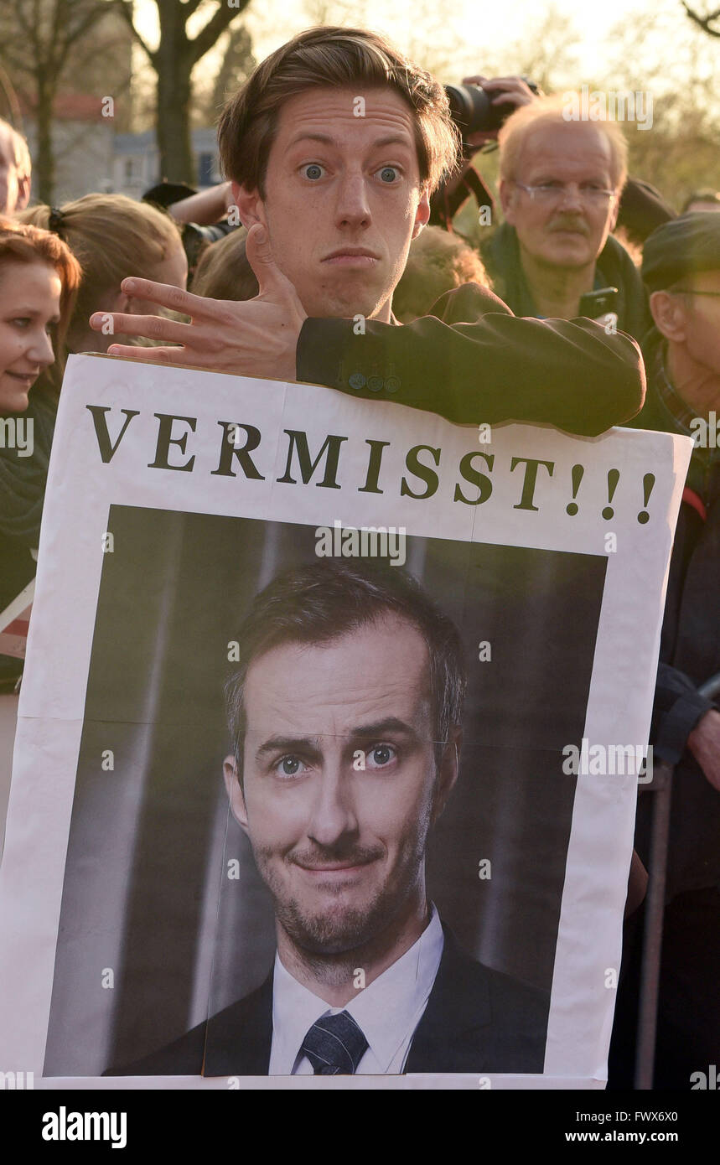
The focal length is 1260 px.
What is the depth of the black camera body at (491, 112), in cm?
335.7
